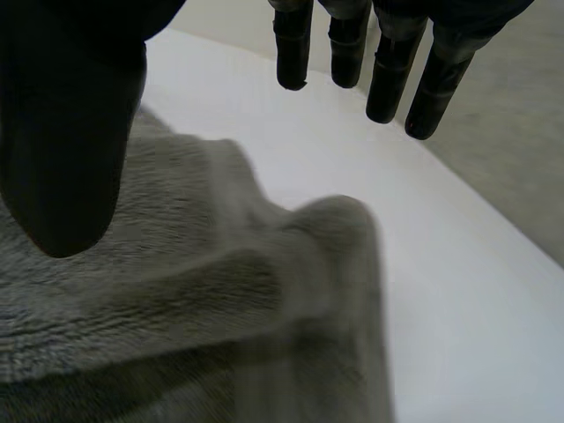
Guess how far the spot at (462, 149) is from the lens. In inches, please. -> about 26 in
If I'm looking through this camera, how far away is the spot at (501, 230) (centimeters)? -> about 54 cm
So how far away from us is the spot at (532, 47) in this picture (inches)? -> about 22 in
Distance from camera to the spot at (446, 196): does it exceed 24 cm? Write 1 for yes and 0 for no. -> 1
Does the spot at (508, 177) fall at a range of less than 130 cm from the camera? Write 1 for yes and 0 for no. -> 1
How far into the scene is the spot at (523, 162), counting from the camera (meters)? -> about 0.58 m
